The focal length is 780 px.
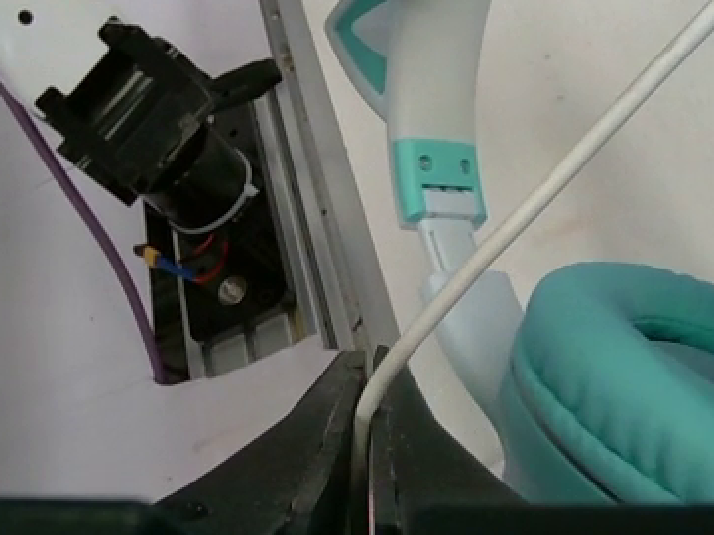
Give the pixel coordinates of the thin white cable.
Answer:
(601, 135)

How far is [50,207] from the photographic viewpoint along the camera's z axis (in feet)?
2.025

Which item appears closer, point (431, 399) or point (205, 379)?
point (431, 399)

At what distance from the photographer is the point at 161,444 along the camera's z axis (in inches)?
18.21

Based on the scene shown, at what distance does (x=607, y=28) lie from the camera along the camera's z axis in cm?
45.9

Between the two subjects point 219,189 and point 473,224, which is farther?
point 219,189

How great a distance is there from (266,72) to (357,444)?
432 mm

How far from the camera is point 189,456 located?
0.449 m

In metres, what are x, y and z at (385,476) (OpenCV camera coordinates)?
(0.003, 0.023, 0.086)

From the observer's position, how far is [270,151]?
53.4 centimetres

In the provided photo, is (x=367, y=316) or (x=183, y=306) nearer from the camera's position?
(x=367, y=316)

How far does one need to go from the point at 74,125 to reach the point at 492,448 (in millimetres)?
262

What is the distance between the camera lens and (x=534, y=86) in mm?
462

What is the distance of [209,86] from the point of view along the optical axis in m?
0.443

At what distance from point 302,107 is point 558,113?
7.46 inches

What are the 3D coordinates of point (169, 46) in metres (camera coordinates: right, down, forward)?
(-0.099, -0.117, 0.422)

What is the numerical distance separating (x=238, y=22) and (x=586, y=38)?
28.0 centimetres

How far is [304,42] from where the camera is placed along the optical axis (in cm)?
58.0

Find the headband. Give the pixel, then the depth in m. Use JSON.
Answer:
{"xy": [443, 16], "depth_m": 0.209}
